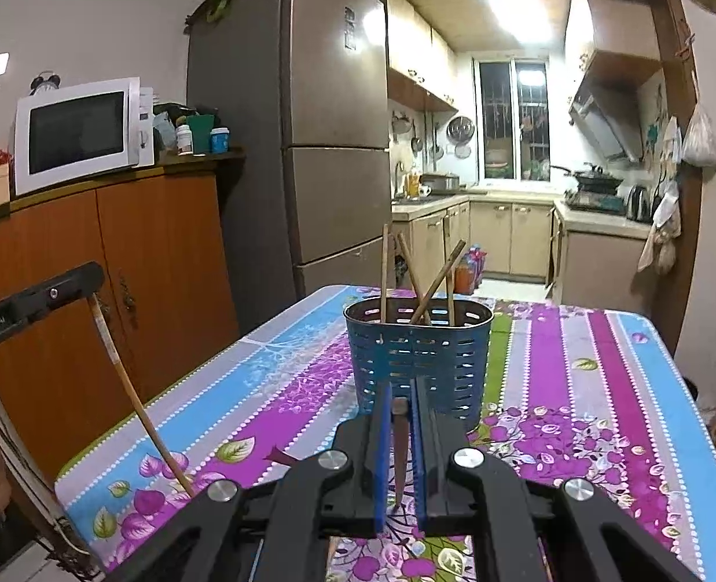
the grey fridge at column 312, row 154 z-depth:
102 centimeters.
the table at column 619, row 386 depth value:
39 centimeters.
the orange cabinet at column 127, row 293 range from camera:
81 centimeters.
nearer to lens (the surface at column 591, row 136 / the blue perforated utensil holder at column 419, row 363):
The blue perforated utensil holder at column 419, row 363.
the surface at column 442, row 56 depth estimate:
265 centimeters.
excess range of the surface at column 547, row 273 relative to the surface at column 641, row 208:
142 centimeters.
